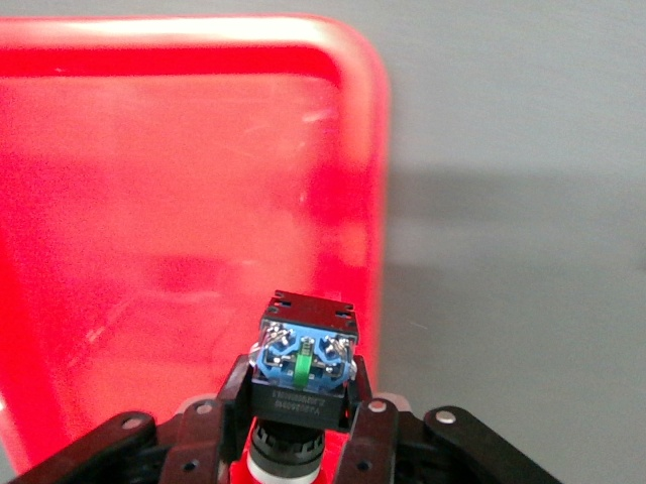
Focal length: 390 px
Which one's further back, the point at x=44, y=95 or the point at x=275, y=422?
The point at x=44, y=95.
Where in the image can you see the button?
x=304, y=357
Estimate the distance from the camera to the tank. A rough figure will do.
Can't see any tank.
